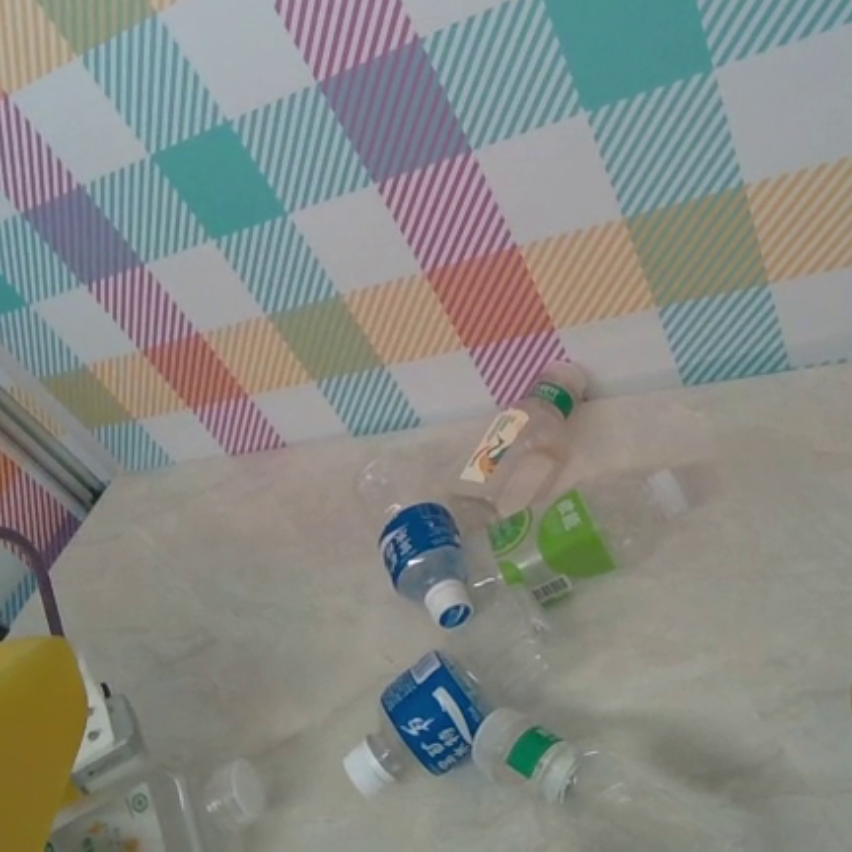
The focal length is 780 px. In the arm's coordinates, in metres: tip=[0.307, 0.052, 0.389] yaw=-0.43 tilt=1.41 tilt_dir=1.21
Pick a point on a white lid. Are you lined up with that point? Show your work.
White lid: at (365, 768)
Spot straight below the gripper: below the image
Error right in the image ≈ -0.210 m
Error up in the image ≈ 0.186 m
Image right, in the arm's axes = (cos(yaw), sin(yaw)) = (cos(-0.43), sin(-0.43)) = (0.909, -0.417)
Image up, in the arm's axes = (-sin(yaw), cos(yaw)) = (0.417, 0.909)
Move = error right × image right + error up × image up = -0.210 × (0.909, -0.417) + 0.186 × (0.417, 0.909) = (-0.113, 0.257) m
Target = tip + move = (0.307, 0.052) + (-0.113, 0.257) = (0.194, 0.309) m
Length of the move = √((-0.113)² + 0.257²) = 0.281 m
Lined up (within 0.02 m)? 0.281 ≥ 0.02, so no
